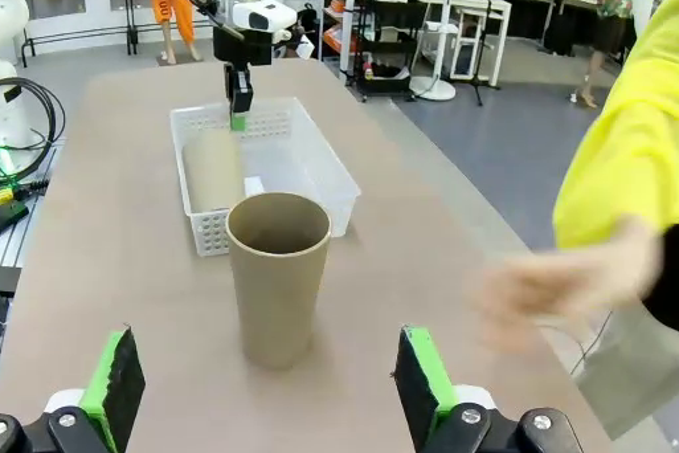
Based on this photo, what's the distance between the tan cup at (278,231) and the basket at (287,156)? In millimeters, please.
The distance is about 372 millimeters.
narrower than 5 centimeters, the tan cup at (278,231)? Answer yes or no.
no
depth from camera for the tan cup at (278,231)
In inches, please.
About 17.0 inches.
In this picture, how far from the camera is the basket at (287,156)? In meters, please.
Roughly 0.790 meters.
